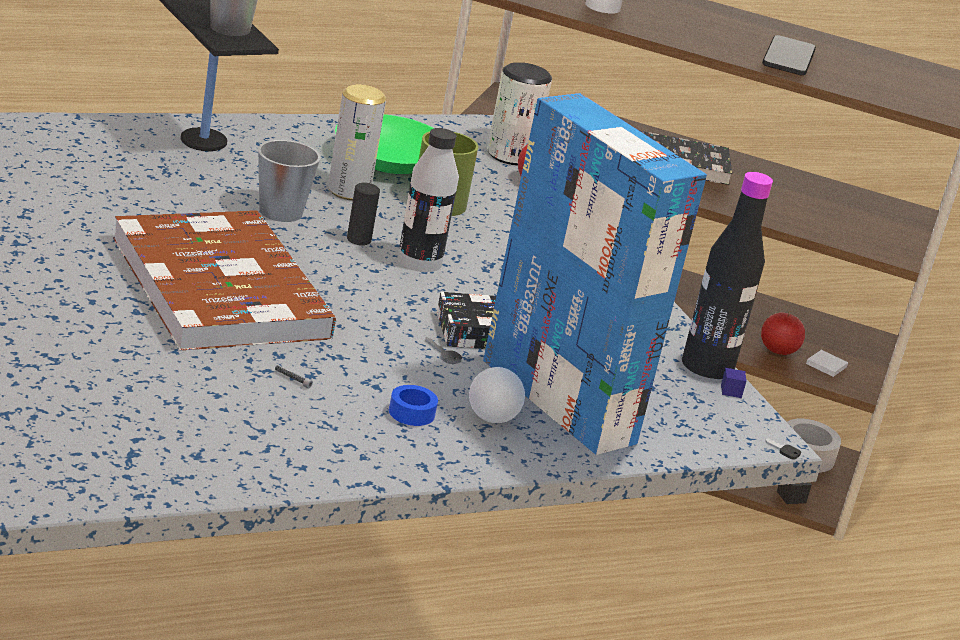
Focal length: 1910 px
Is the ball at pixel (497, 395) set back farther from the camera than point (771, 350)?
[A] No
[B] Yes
A
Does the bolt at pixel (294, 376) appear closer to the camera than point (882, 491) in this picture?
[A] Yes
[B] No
A
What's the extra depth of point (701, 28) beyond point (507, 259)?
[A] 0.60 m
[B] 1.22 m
B
